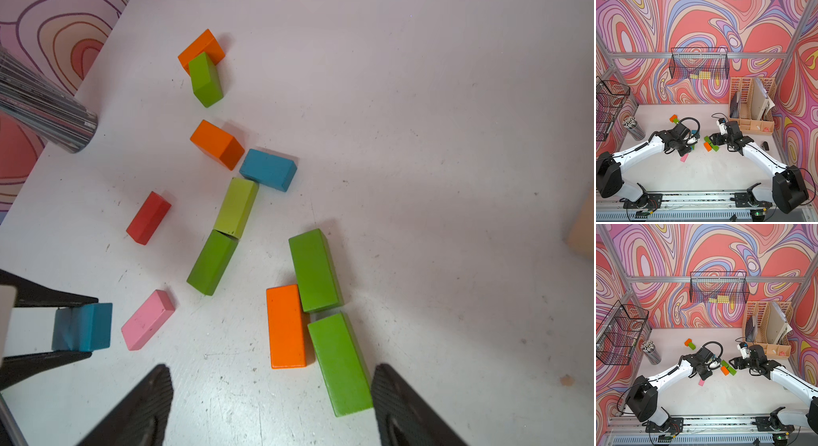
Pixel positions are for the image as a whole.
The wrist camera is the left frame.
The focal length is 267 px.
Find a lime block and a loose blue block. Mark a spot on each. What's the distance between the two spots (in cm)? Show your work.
Lime block: at (236, 206), depth ≈ 29.1 cm
Loose blue block: at (268, 170), depth ≈ 28.9 cm
Gap across the image ≈ 5.0 cm
Depth gap = 29.1 − 28.9 = 0.2 cm
Total distance = √(gap across the image² + depth gap²) = √(5.0² + 0.2²) = 5.0 cm
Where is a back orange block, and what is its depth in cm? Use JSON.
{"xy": [201, 49], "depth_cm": 37.9}
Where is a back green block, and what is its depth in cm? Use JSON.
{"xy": [204, 79], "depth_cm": 35.4}
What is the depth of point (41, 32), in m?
0.53
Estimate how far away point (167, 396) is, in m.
0.09
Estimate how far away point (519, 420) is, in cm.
17.1
